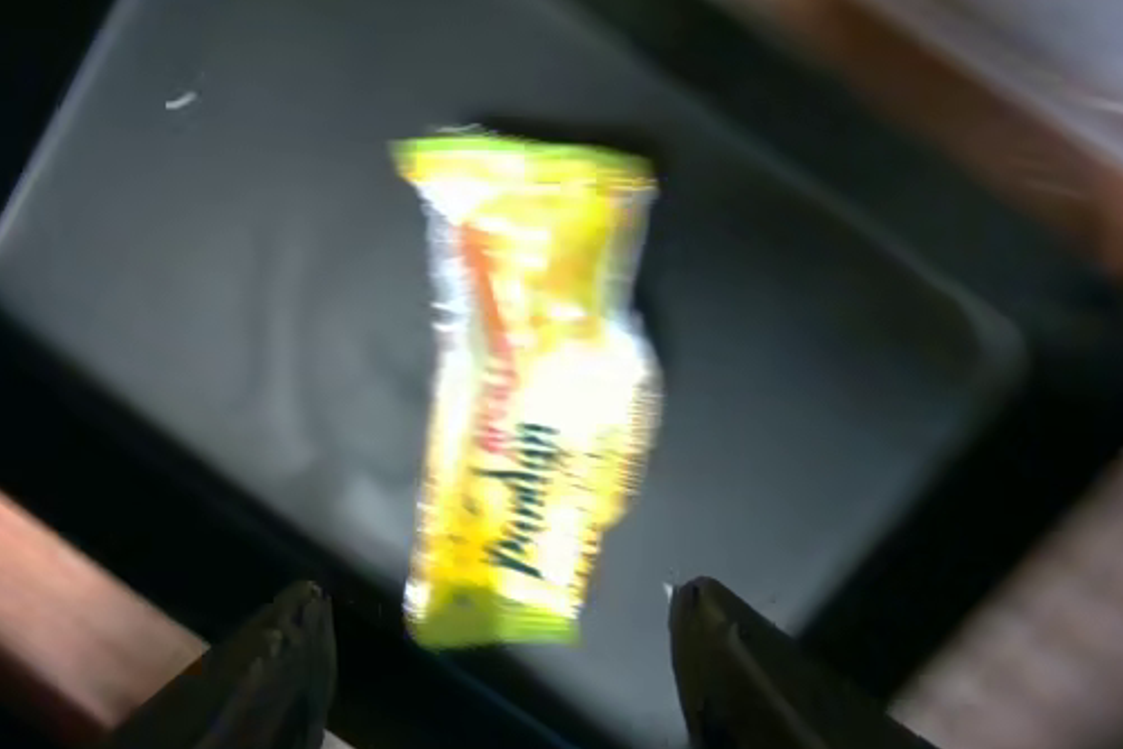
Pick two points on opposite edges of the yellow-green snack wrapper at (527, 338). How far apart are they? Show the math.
True span ≈ 13.6 cm
Opposite edges: (522, 140), (537, 642)
Span in the image = √((537 − 522)² + (642 − 140)²) = 502 px
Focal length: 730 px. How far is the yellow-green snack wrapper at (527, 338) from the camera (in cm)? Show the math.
Distance from the camera = focal length × true span / span in the image = 730 × 13.6 / 502 = 19.8 cm
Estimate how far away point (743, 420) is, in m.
0.192
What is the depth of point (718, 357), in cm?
19.0
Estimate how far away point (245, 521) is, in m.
0.210
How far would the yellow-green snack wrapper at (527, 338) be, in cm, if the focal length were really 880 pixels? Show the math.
Distance from the camera = focal length × true span / span in the image = 880 × 13.6 / 502 = 23.8 cm
